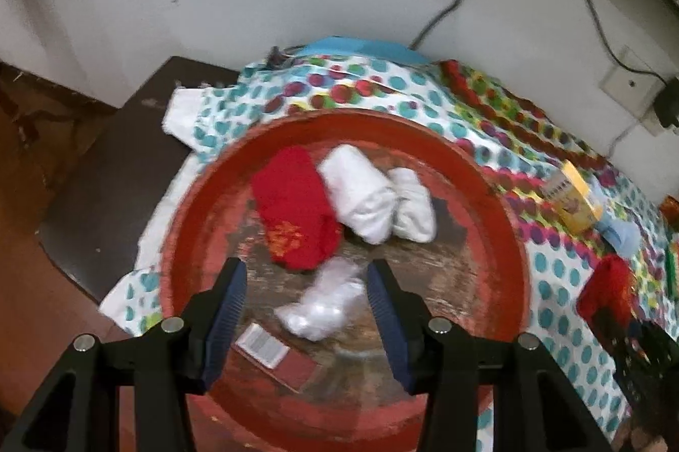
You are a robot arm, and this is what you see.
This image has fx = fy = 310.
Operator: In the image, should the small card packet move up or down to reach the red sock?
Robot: up
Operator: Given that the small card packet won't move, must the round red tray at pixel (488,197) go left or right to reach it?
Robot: left
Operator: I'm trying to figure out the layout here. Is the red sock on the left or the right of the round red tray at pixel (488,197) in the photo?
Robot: left
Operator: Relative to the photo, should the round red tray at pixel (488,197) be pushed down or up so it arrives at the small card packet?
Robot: down
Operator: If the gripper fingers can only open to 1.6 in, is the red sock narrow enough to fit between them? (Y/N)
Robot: N
